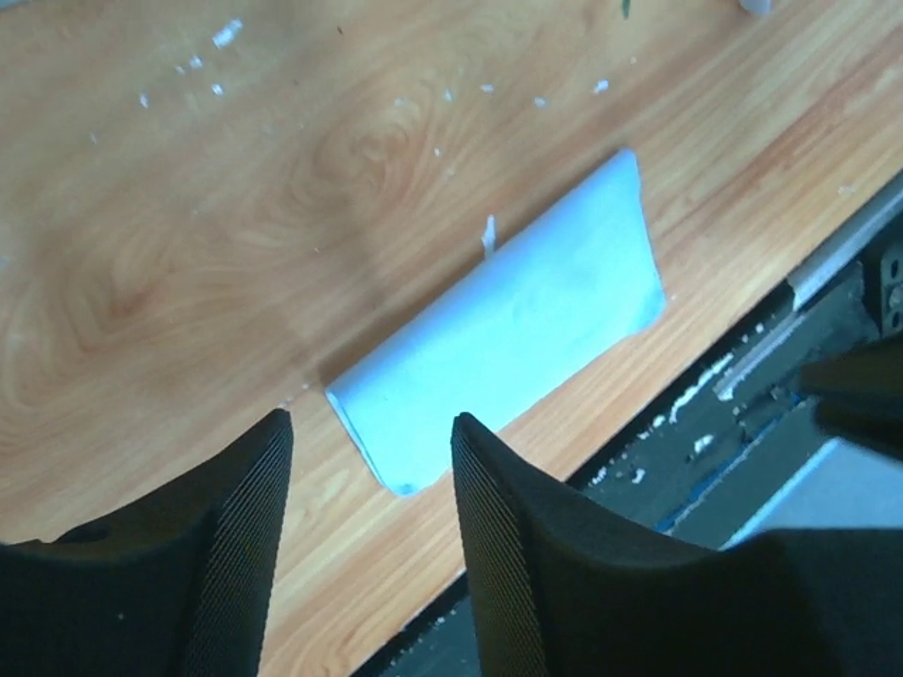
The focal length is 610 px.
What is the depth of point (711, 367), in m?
0.286
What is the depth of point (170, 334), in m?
0.167
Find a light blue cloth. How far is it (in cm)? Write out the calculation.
Pixel: (565, 292)
Edge pixels: (364, 455), (645, 230)
Size in pixels = √((645 − 364)² + (455 − 230)²) = 360 px
Physical size ≈ 13.6 cm
Depth = focal length × physical size / size in pixels = 610 × 13.6 / 360 = 23.0 cm
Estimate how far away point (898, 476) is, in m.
0.416
